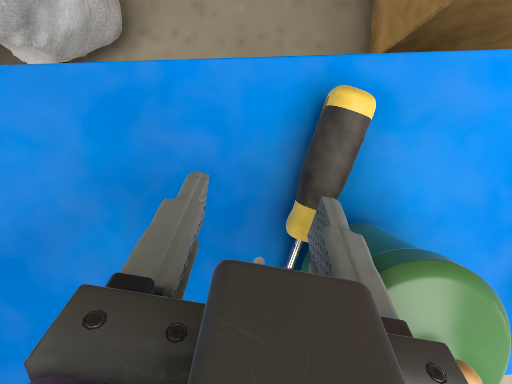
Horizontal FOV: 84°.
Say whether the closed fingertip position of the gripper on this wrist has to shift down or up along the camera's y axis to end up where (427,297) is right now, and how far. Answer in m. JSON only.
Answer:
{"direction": "down", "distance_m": 0.039}

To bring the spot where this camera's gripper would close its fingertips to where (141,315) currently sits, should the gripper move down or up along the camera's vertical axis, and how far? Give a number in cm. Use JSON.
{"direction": "down", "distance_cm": 2.0}

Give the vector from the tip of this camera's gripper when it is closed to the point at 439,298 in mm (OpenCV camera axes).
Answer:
(79, 39, -31)

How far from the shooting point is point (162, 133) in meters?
0.200

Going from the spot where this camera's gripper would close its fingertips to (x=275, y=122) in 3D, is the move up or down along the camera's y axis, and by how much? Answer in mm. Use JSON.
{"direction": "up", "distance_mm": 57}

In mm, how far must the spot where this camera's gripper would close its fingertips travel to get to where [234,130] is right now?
70

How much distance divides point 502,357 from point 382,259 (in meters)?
0.069

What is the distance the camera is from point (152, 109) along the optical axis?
19.8cm

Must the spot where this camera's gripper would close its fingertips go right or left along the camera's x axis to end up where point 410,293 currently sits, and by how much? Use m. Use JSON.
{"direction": "right", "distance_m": 0.066}

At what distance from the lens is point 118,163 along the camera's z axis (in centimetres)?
20.1

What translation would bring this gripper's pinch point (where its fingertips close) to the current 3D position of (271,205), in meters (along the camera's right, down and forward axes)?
(0.009, 0.002, 0.052)

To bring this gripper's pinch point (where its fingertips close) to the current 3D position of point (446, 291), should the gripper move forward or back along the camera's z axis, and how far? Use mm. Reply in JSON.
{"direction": "back", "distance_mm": 31}

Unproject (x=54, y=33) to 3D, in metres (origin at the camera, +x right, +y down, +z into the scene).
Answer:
(-0.307, -0.241, 0.434)

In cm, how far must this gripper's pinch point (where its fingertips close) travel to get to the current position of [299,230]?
4.2

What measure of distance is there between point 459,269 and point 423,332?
3.3 cm

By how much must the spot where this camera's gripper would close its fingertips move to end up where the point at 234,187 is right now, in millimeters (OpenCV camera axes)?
(-18, -11, 49)

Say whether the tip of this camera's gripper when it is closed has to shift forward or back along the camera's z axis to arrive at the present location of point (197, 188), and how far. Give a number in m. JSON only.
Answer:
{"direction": "back", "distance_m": 0.024}

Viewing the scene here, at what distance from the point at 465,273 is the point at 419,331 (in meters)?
0.034

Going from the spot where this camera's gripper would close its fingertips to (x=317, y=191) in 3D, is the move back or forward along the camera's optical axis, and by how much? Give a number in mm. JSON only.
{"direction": "forward", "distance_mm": 22}

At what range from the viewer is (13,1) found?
361 mm
